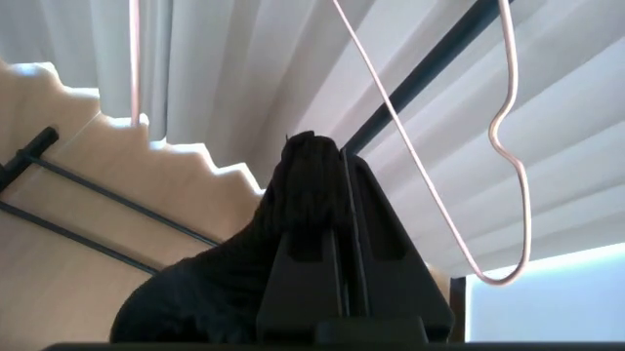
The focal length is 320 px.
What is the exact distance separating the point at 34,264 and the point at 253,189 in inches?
28.20

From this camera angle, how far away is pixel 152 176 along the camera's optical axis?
1160 mm

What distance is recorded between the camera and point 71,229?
0.99 m

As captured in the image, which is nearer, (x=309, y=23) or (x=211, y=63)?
(x=309, y=23)

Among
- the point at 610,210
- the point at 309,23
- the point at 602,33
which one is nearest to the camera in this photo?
the point at 602,33

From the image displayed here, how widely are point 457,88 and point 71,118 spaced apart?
1.26 meters

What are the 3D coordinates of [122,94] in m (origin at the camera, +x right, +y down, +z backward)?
(-0.649, -0.289, -1.094)

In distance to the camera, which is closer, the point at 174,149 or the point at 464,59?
the point at 464,59

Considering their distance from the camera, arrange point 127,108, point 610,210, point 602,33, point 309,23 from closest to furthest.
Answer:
point 602,33 < point 309,23 < point 610,210 < point 127,108

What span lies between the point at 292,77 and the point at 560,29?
1.940 feet

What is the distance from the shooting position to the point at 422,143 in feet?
2.95

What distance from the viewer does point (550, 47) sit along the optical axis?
59.9 centimetres

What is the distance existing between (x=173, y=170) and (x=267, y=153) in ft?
1.20

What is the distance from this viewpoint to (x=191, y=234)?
112.2cm

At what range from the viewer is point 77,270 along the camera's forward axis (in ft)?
3.12

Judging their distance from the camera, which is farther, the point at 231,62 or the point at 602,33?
the point at 231,62

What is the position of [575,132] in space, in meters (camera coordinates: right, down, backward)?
(0.606, -0.103, -0.715)

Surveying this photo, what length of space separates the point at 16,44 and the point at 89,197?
586mm

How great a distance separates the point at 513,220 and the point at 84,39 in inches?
57.80

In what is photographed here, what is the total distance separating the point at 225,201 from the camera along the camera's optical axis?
4.029 ft

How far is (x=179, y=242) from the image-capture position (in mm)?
1098

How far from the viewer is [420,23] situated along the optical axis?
0.66 meters

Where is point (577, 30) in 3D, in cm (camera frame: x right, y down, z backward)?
(48.1, -26.3, -56.3)
